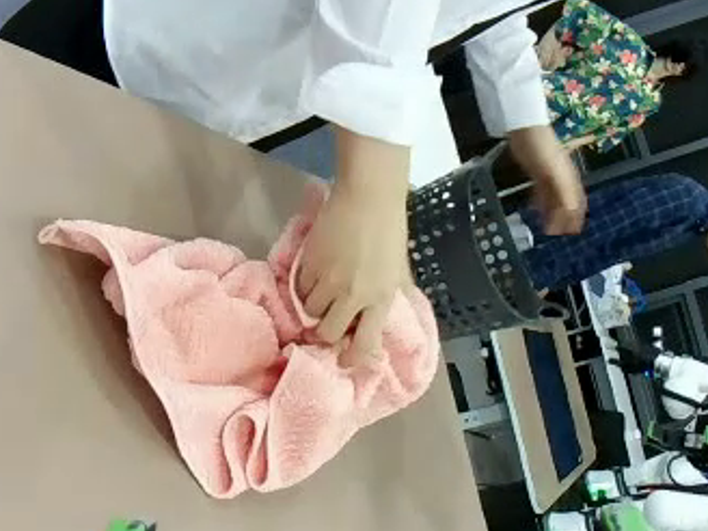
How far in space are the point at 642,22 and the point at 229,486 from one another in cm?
398.9

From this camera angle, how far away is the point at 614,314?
4388mm

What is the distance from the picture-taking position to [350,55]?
24.47 inches

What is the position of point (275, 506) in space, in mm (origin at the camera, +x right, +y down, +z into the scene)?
(-77, 229, 723)

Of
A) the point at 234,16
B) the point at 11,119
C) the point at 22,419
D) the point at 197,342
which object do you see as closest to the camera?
the point at 22,419

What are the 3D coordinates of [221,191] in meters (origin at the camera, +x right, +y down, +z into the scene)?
(-0.140, -0.079, 0.818)

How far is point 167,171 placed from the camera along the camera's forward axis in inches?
29.12

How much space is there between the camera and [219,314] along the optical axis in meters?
0.665

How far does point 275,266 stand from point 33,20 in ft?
1.311

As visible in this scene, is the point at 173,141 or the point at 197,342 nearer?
the point at 197,342

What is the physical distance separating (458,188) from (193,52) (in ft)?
1.273

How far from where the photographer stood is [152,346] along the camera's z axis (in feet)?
1.970

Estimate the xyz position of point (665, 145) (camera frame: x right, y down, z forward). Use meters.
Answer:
(1.632, -0.647, 3.873)

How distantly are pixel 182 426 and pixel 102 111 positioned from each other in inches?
11.29

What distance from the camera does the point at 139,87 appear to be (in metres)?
0.778

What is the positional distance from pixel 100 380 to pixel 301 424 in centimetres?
20.9

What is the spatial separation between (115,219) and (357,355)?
257mm

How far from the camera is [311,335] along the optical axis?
29.26 inches

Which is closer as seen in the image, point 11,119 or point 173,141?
point 11,119

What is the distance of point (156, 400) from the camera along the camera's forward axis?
2.041 feet

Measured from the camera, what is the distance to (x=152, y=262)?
1.999ft

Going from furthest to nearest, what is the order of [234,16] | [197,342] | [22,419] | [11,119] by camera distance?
[234,16]
[197,342]
[11,119]
[22,419]
